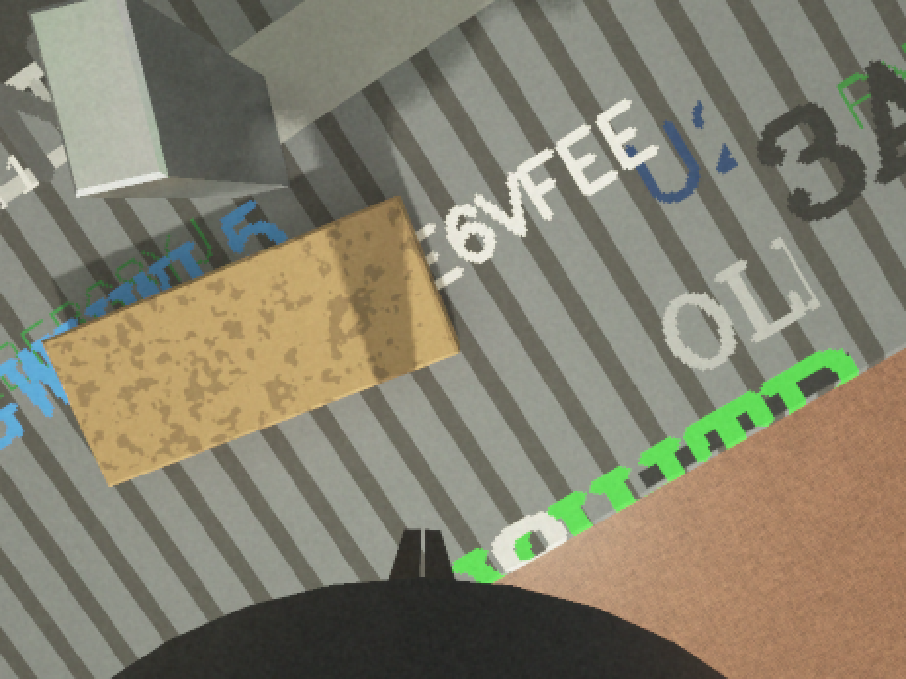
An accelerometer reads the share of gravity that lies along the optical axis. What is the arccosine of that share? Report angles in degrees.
11
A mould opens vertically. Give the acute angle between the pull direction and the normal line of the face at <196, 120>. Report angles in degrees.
90
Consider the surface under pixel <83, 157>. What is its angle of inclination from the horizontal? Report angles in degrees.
0
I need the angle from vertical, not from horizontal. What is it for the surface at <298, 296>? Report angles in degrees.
90
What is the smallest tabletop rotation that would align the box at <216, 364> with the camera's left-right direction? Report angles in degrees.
22
